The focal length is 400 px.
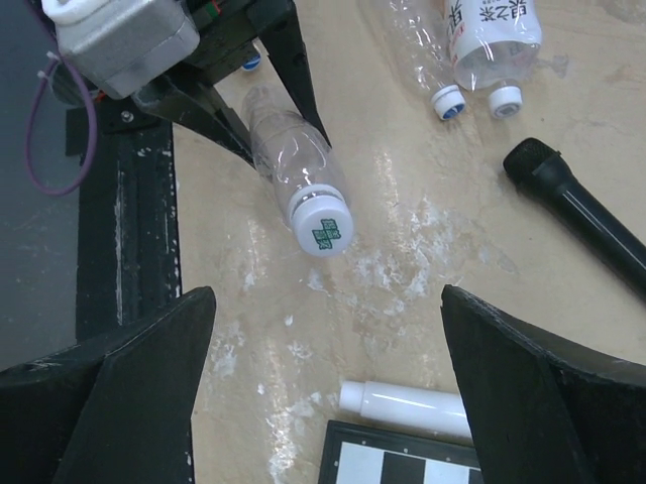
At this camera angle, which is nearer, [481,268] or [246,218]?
[481,268]

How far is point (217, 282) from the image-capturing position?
0.41 meters

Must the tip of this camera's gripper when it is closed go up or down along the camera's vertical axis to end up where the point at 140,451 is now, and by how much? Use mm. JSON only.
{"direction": "down", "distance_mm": 29}

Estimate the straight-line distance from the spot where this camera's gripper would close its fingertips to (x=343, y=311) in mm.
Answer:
247

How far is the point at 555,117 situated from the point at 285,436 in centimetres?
43.2

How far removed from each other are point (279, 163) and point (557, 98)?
1.220 feet

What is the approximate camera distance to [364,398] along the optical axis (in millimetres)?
341

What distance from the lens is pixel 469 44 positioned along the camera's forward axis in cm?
38.6

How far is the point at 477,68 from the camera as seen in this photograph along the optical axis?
0.41 m

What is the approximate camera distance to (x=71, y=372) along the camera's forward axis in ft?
0.23

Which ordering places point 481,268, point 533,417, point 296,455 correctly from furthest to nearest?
point 481,268
point 296,455
point 533,417

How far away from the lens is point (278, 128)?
23.3 cm

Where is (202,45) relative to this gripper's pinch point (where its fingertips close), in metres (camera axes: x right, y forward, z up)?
(-0.062, 0.044, 0.117)

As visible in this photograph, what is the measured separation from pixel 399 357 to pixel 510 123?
0.916 ft

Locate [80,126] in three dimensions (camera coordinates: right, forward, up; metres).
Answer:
(-0.302, 0.473, 0.147)

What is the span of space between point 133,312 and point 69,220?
0.448 feet

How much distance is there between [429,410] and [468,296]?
0.795 ft

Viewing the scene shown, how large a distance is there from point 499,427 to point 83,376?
9.3 cm

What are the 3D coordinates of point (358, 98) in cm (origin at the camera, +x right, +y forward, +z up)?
(3.2, 45.7, 17.3)

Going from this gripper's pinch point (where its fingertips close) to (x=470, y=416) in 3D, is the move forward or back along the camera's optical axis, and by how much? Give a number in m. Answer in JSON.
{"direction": "back", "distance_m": 0.031}

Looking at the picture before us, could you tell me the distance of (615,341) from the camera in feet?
1.19

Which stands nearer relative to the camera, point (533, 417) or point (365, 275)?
point (533, 417)

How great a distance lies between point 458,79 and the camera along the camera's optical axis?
42.9cm

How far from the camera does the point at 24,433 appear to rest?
58 millimetres

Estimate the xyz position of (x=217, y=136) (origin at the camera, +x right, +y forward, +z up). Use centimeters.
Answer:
(-6.9, 24.0, 6.8)

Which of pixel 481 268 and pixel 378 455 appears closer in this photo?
pixel 378 455

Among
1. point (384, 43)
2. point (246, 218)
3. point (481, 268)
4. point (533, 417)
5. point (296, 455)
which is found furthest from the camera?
point (384, 43)
